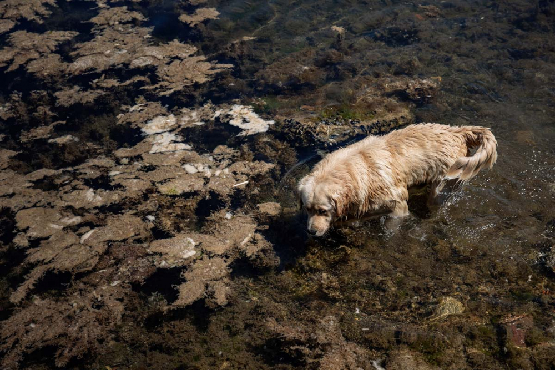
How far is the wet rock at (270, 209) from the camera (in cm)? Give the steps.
Endpoints: (257, 207), (281, 207)
Physical span: about 34.0 cm
Span in pixels = 281 - 257 = 24 px
Focal length: about 370 px
Distance = focal length * physical span / span in pixels = 370 * 34.0 / 24 = 524.2 cm
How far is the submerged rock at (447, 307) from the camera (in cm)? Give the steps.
Endpoints: (430, 317), (464, 308)
Physical span: about 36.0 cm
Span in pixels = sqrt((464 - 430)^2 + (317 - 308)^2) = 35 px
Distance = focal length * physical span / span in pixels = 370 * 36.0 / 35 = 380.6 cm
